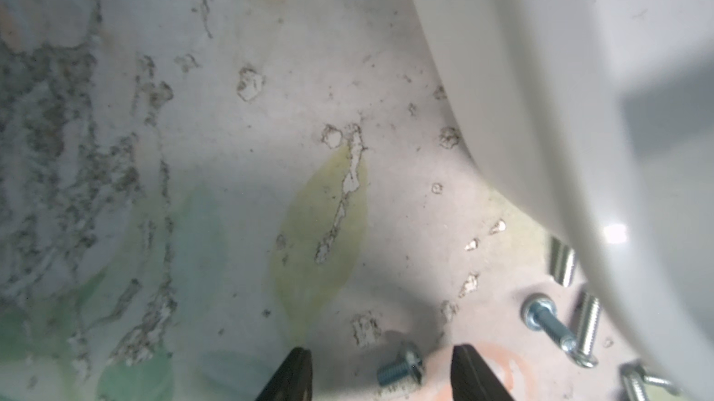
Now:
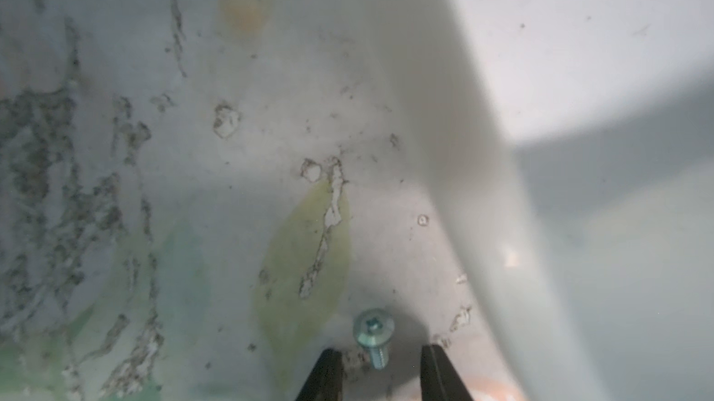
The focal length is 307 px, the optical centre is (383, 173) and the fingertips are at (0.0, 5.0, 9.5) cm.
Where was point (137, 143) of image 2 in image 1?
[158, 103]
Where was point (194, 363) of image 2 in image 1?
[207, 330]
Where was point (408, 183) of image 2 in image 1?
[424, 151]
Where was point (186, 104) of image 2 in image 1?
[210, 65]
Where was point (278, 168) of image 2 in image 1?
[299, 133]
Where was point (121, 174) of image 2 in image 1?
[141, 134]
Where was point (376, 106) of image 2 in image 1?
[397, 75]
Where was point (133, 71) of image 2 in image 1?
[158, 30]
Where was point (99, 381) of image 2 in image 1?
[107, 348]
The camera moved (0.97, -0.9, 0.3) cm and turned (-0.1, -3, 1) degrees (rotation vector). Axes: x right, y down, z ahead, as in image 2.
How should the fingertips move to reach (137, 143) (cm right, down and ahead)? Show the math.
Same point in image 1: (158, 103)
Lens distortion: small
Without the rotation = (158, 103) rotated by (0.1, 3, -1) degrees = (181, 109)
Disparity in x = 181 − 137 = 44 px
Pixels from centre = 181 − 383 = -202 px
Depth = (focal length × move right − pixels from centre × move ahead) / disparity = (307 × 0.97 − (-202) × 0.3) / 44 = (297.79 − (-60.6)) / 44 = 358.39 / 44 = 8.1 cm
Right of the camera = (x − centre x) × depth / focal length = (137 − 383) × 8.1 / 307 = -6.5 cm
Down from the camera = (y − centre y) × depth / focal length = (143 − 173) × 8.1 / 307 = -0.8 cm
From the fingertips = (right, down, depth) − fingertips = (-6.5, -0.8, 8.1) − (0.0, 5.0, 9.5) = (-6.5, -5.8, -1.4) cm
Between the fingers? no
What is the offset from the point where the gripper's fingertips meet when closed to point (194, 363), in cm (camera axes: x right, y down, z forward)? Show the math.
Same point in image 1: (207, 330)
Lens distortion: small
Without the rotation = (207, 330) rotated by (0.1, 3, -1) degrees = (231, 328)
Disparity in x = 231 − 194 = 37 px
Pixels from centre = 231 − 383 = -152 px
Depth = (focal length × move right − pixels from centre × move ahead) / disparity = (307 × 0.97 − (-152) × 0.3) / 37 = (297.79 − (-45.6)) / 37 = 343.39 / 37 = 9.3 cm
Right of the camera ≈ -5.8 cm
Down from the camera ≈ 5.4 cm
From the fingertips = (right, down, depth) − fingertips = (-5.8, 5.4, 9.3) − (0.0, 5.0, 9.5) = (-5.8, 0.4, -0.2) cm
Between the fingers? no
